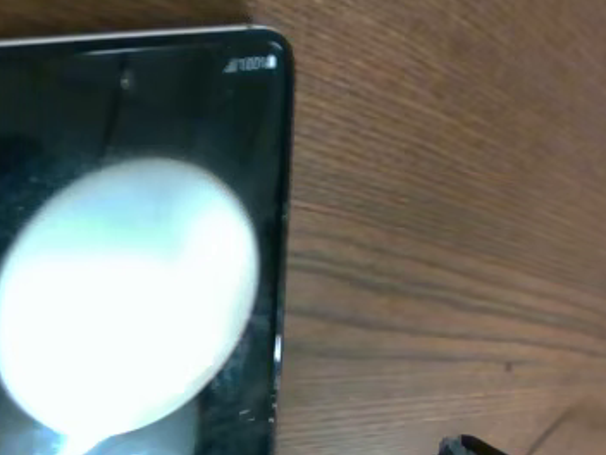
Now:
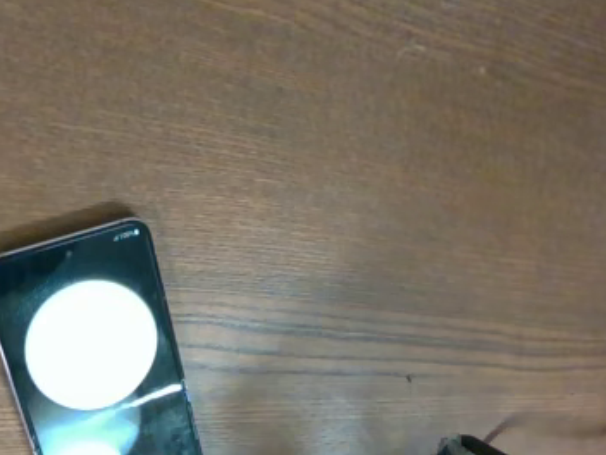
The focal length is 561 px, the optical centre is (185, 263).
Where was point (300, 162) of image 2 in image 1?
[508, 3]
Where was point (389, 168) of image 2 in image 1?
[591, 51]
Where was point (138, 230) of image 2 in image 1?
[275, 58]
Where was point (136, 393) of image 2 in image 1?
[196, 403]
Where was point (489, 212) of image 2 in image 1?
out of view
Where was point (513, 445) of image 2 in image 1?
[560, 442]
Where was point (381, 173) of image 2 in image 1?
[581, 56]
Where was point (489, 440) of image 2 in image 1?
[544, 438]
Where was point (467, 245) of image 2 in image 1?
out of view
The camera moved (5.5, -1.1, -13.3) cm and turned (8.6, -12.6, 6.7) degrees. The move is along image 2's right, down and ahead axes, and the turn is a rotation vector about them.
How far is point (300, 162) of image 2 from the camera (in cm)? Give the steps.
Match in image 1: (508, 3)
Lens distortion: small
Without the rotation = (508, 3) rotated by (-8.6, 12.6, -6.7) degrees = (635, 22)
Parallax in x = 635 - 300 = 335 px
Pixels from centre = 635 - 185 = 450 px
Depth = (focal length * move right - pixels from centre * move ahead) / parallax = (561 * 5.5 - 450 * (-13.3)) / 335 = (3085.5 - (-5985)) / 335 = 9070.5 / 335 = 27.1 cm
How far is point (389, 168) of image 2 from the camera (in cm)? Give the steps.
Match in image 1: (591, 51)
Lens distortion: too large to triangulate
Depth by eye ~ 29.0 cm
